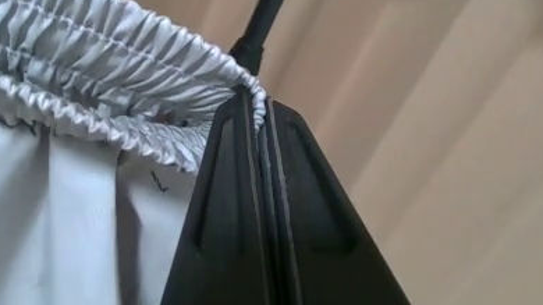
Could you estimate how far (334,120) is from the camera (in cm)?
59.3

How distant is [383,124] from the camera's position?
0.600 metres

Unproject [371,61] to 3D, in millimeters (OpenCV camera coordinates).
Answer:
(119, -110, 555)

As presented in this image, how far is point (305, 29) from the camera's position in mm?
535

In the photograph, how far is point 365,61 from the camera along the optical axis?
0.554 metres

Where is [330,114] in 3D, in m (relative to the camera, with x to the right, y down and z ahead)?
(0.074, -0.049, 0.589)

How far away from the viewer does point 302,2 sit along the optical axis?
1.713 feet

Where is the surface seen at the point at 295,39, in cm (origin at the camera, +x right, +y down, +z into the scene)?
(2.8, -13.6, 54.1)

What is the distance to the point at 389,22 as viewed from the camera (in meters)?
0.533

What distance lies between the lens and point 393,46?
0.549 m

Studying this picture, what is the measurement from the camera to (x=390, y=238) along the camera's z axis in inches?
28.00

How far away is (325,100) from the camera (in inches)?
22.74

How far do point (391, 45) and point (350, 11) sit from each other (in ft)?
0.219
